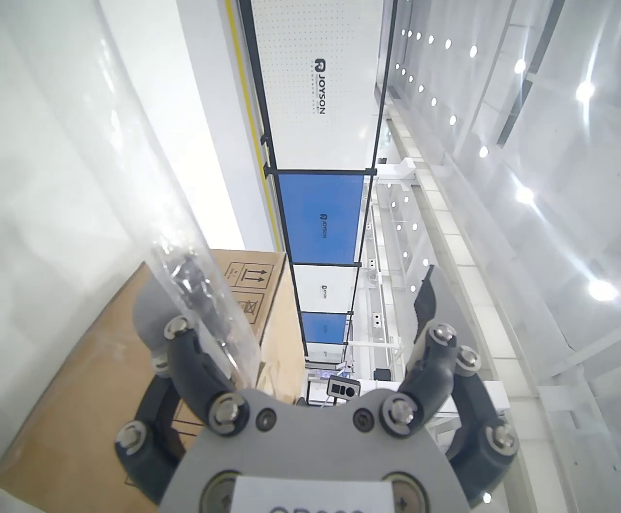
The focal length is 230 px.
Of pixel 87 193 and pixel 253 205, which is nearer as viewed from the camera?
pixel 87 193

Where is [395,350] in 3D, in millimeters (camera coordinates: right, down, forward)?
(2656, 3152, 7767)

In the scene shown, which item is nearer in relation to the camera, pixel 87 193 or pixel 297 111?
pixel 87 193

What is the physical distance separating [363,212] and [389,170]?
771.2 centimetres

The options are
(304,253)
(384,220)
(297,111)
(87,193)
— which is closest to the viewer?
(87,193)

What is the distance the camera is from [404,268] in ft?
29.554

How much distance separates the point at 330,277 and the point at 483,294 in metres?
6.117

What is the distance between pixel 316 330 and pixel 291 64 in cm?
431.3

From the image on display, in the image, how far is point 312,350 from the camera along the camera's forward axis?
5.618 metres

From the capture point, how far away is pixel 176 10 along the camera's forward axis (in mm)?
262

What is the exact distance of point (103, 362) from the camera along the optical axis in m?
0.172

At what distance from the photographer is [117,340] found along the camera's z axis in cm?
18.6

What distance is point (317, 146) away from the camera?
2.242m

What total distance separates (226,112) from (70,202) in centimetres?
176.1

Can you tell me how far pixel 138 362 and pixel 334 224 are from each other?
278.0cm

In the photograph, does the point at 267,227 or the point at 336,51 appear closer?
the point at 336,51

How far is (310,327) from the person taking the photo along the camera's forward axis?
4.746m

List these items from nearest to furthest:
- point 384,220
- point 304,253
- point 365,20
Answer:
1. point 365,20
2. point 304,253
3. point 384,220

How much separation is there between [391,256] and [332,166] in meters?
7.374

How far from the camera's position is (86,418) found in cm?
14.3

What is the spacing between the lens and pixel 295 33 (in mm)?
1644

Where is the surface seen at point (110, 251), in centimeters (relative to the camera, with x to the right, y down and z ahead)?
(-20.0, -0.5, 21.6)

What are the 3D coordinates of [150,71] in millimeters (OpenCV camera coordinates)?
(-185, -206, 241)
